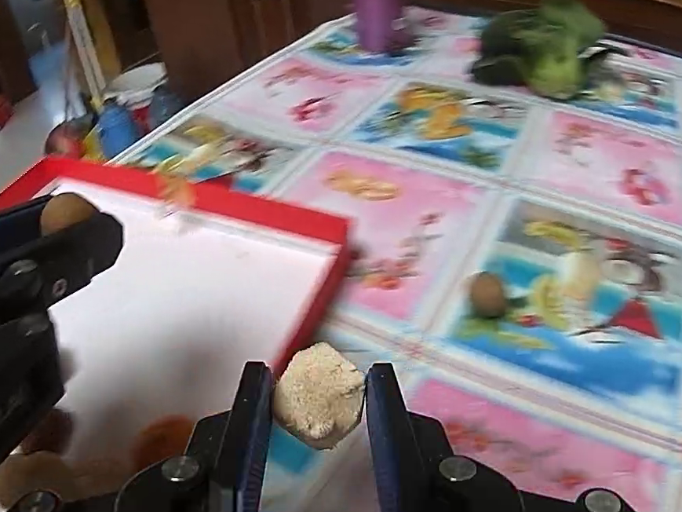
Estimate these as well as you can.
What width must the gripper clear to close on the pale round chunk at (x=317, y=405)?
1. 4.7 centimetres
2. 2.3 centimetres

2.

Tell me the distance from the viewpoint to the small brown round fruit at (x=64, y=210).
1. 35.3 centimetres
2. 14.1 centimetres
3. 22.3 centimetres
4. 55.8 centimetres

2.

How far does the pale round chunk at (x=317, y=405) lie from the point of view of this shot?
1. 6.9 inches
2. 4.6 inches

2.

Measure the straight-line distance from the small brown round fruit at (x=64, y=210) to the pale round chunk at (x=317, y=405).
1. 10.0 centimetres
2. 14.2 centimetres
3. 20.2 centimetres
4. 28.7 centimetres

1.

